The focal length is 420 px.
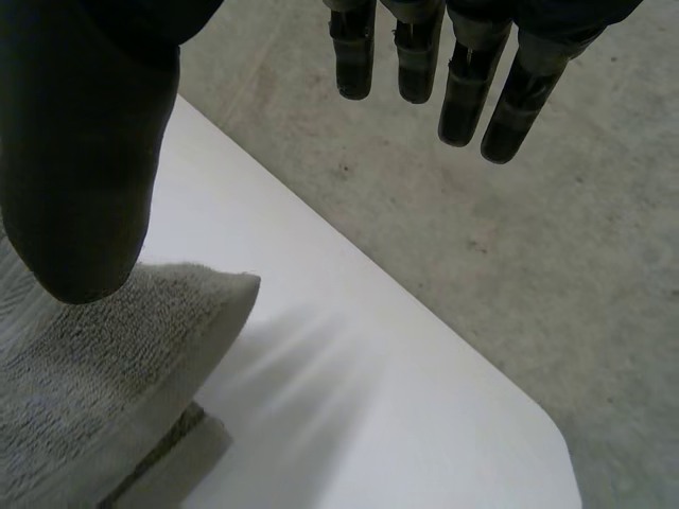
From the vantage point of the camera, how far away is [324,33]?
0.58 meters

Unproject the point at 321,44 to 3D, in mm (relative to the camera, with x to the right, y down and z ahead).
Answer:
(-19, -290, 582)

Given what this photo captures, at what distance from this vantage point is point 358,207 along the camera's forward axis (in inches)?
23.64

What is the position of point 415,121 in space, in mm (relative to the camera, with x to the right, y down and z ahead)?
(105, -172, 553)

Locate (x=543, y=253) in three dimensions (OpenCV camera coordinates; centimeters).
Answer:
(26.1, 0.4, 52.3)

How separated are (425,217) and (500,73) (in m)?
0.20

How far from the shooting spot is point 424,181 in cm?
56.1

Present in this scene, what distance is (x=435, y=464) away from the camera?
0.32 meters

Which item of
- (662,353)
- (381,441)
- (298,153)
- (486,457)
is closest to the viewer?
(381,441)

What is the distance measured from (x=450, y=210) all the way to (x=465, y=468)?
320 mm

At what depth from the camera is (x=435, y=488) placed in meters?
0.30

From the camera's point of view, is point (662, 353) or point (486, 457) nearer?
point (486, 457)

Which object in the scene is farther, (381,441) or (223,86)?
(223,86)

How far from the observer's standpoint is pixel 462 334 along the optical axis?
0.57m

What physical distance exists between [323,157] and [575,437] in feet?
1.67

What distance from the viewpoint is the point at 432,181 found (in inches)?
21.95

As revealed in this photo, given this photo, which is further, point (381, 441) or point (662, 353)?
point (662, 353)

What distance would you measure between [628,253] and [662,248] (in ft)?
0.11

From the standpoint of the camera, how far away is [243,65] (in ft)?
2.07

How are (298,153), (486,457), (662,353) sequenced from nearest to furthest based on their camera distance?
(486,457), (662,353), (298,153)

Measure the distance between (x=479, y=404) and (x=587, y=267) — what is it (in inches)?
8.63

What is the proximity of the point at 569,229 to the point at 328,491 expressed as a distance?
42.8cm

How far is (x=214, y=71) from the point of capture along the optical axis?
650 mm
